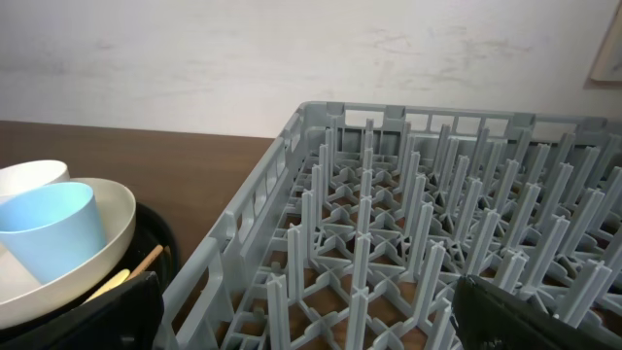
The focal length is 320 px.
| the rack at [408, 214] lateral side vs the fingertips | right |
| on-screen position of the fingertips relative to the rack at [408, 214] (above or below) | below |
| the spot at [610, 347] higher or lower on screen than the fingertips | lower |
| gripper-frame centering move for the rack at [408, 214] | 0.109 m right and 0.114 m down |
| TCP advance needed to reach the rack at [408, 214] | 0.227 m |
